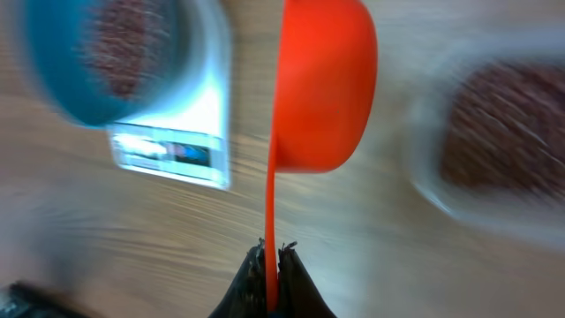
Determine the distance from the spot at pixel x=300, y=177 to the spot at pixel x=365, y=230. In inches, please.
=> Roughly 3.3 inches.
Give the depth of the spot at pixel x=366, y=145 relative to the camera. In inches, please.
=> Roughly 10.6 inches.
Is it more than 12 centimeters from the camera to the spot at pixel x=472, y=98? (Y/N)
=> Y.
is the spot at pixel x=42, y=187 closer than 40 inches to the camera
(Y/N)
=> Y.
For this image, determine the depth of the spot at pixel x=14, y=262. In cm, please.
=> Roughly 55.4 centimeters.
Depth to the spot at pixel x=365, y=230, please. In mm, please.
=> Roughly 285 millimeters.
